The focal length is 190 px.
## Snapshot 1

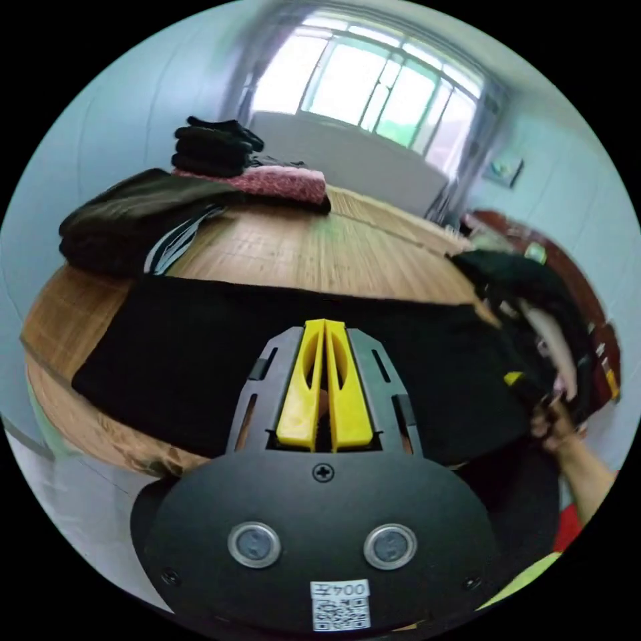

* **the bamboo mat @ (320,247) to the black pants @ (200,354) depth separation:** 0.291 m
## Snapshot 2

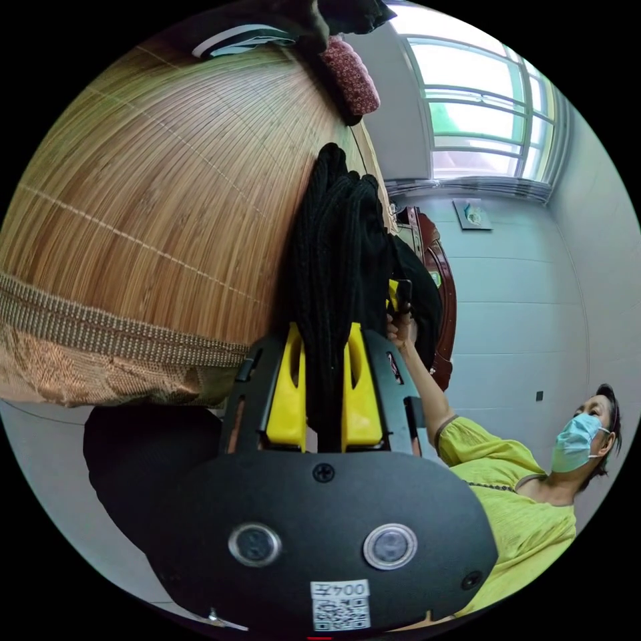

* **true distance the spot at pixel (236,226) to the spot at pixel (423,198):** 3.421 m
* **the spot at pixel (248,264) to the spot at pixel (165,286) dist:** 0.070 m
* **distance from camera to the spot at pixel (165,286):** 0.078 m
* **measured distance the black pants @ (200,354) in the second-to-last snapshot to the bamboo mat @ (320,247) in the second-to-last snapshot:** 0.414 m
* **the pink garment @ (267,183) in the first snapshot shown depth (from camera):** 0.571 m
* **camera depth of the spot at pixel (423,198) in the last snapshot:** 2.350 m
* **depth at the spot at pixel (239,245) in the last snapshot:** 0.127 m
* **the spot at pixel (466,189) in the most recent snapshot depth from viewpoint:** 1.928 m
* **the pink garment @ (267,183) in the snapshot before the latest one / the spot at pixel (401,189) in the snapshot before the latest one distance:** 2.333 m
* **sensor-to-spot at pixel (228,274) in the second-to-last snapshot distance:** 0.327 m
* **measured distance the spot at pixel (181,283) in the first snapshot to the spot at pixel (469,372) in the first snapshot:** 0.548 m
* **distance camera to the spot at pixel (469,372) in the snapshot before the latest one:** 0.299 m
